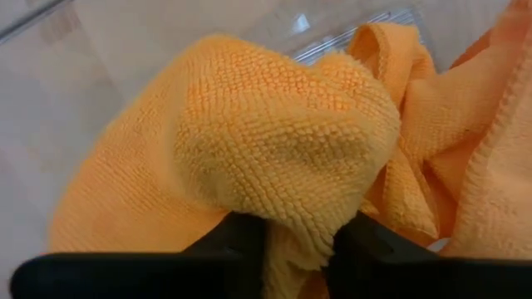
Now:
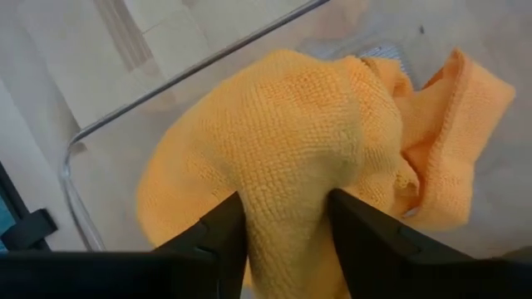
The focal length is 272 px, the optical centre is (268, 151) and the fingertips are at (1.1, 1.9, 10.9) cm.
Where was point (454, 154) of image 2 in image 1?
[509, 166]
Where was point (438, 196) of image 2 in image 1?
[480, 231]
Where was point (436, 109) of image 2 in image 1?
[479, 95]
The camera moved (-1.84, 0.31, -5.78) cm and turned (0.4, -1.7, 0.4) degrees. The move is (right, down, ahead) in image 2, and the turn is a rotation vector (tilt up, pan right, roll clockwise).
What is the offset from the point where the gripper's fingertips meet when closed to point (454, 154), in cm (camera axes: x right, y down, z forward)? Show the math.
Match in image 1: (509, 166)
Lens distortion: small
With the camera's turn undone = (509, 166) rotated by (-0.4, 1.7, -0.4) degrees = (524, 167)
Shift in x = 524 − 454 = 70 px
Pixels from centre = 524 − 268 = 256 px
Depth = (focal length × move right − pixels from centre × move ahead) / shift = (272 × (-1.84) − 256 × (-5.78)) / 70 = (-500.48 − (-1479.68)) / 70 = 979.2 / 70 = 14.0 cm
Right of the camera = (x − centre x) × depth / focal length = (454 − 268) × 14.0 / 272 = 9.6 cm
Down from the camera = (y − centre y) × depth / focal length = (154 − 151) × 14.0 / 272 = 0.2 cm
From the fingertips = (right, down, depth) − fingertips = (9.6, 0.2, 14.0) − (1.1, 1.9, 10.9) = (8.5, -1.7, 3.1) cm
Between the fingers? no
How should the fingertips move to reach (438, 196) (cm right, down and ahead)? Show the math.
Match in image 1: (480, 231)
Lens distortion: small
With the camera's turn undone = (480, 231) rotated by (-0.4, 1.7, -0.4) degrees = (494, 233)
Shift in x = 494 − 438 = 56 px
Pixels from centre = 494 − 268 = 226 px
Depth = (focal length × move right − pixels from centre × move ahead) / shift = (272 × (-1.84) − 226 × (-5.78)) / 56 = (-500.48 − (-1306.28)) / 56 = 805.8 / 56 = 14.4 cm
Right of the camera = (x − centre x) × depth / focal length = (438 − 268) × 14.4 / 272 = 9.0 cm
Down from the camera = (y − centre y) × depth / focal length = (196 − 151) × 14.4 / 272 = 2.4 cm
From the fingertips = (right, down, depth) − fingertips = (9.0, 2.4, 14.4) − (1.1, 1.9, 10.9) = (7.9, 0.5, 3.5) cm
Between the fingers? no
